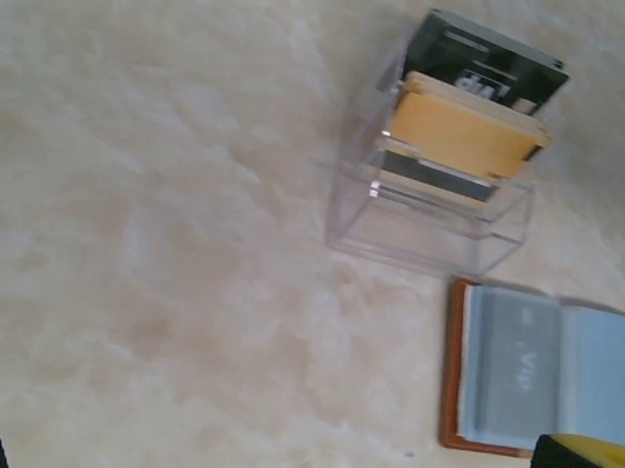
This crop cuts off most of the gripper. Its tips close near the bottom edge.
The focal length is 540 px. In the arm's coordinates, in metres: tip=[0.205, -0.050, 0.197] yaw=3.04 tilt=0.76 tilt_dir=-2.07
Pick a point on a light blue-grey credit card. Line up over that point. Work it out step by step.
Light blue-grey credit card: pixel (515, 363)
Going straight down, the gripper lands at: (137, 411)
Offset right in the picture ≈ 0.227 m
Offset up in the picture ≈ 0.027 m
Picture right, in the arm's axes = (cos(yaw), sin(yaw)) = (cos(3.04), sin(3.04)) = (-0.995, 0.101)
Picture up, in the arm's axes = (-sin(yaw), cos(yaw)) = (-0.101, -0.995)
Move = offset right · picture right + offset up · picture up = 0.227 · (-0.995, 0.101) + 0.027 · (-0.101, -0.995) = (-0.229, -0.004) m
Goal = tip + move = (0.205, -0.050) + (-0.229, -0.004) = (-0.024, -0.054) m
Length of the move = √((-0.229)² + (-0.004)²) = 0.229 m
Lined up before moving (within 0.02 m)? 0.229 ≥ 0.02, so no
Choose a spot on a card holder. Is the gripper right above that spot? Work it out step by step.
Card holder: pixel (456, 380)
Going straight down, the gripper lands at: (137, 411)
Offset right in the picture ≈ 0.187 m
Offset up in the picture ≈ 0.017 m
Picture right, in the arm's axes = (cos(yaw), sin(yaw)) = (cos(3.04), sin(3.04)) = (-0.995, 0.101)
Picture up, in the arm's axes = (-sin(yaw), cos(yaw)) = (-0.101, -0.995)
Move = offset right · picture right + offset up · picture up = 0.187 · (-0.995, 0.101) + 0.017 · (-0.101, -0.995) = (-0.188, 0.002) m
Goal = tip + move = (0.205, -0.050) + (-0.188, 0.002) = (0.017, -0.048) m
Length of the move = √((-0.188)² + 0.002²) = 0.188 m
Lined up (within 0.02 m)? 0.188 ≥ 0.02, so no
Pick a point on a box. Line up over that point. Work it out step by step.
Box: pixel (436, 168)
Going straight down, the gripper lands at: (137, 411)
Offset right in the picture ≈ 0.157 m
Offset up in the picture ≈ 0.137 m
Picture right, in the arm's axes = (cos(yaw), sin(yaw)) = (cos(3.04), sin(3.04)) = (-0.995, 0.101)
Picture up, in the arm's axes = (-sin(yaw), cos(yaw)) = (-0.101, -0.995)
Move = offset right · picture right + offset up · picture up = 0.157 · (-0.995, 0.101) + 0.137 · (-0.101, -0.995) = (-0.170, -0.120) m
Goal = tip + move = (0.205, -0.050) + (-0.170, -0.120) = (0.035, -0.170) m
Length of the move = √((-0.170)² + (-0.120)²) = 0.208 m
Lined up before moving (within 0.02 m)? 0.208 ≥ 0.02, so no
